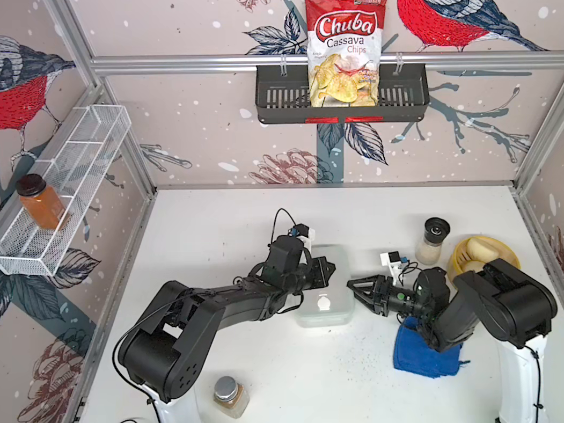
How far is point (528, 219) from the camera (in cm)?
118.5
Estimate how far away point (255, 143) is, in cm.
117.2
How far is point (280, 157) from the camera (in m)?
1.211
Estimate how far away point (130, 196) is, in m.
1.181
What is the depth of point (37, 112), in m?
0.802
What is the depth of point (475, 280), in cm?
62.3
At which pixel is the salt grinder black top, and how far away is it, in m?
(437, 230), 0.977 m
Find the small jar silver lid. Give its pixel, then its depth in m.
(226, 388), 0.740 m
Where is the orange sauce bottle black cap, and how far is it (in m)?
(40, 203), 0.673 m
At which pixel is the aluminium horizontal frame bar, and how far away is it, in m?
(100, 63), 0.942 m
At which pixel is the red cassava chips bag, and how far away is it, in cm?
(344, 30), 86.5 cm
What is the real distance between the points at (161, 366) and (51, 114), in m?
0.663
